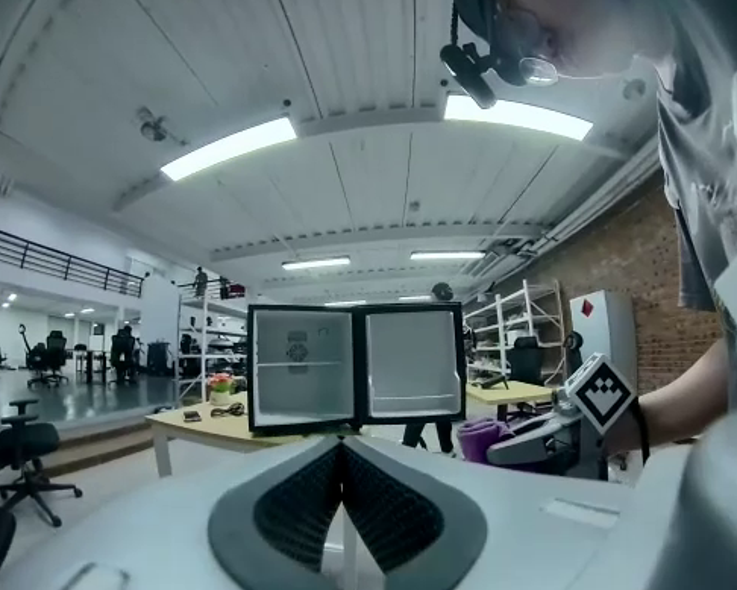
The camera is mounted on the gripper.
The segment joining point (504,138) and the small fridge located at (355,366) has a length of 8 feet.
The range from the camera to the small fridge located at (355,366) is 3 feet.
In the depth comparison of point (458,295) and point (472,141), the closer one is point (472,141).
The 3D distance between point (458,295) and point (228,126) comes to 16 feet.
Looking at point (161,264) and point (132,349), the one further back is point (161,264).
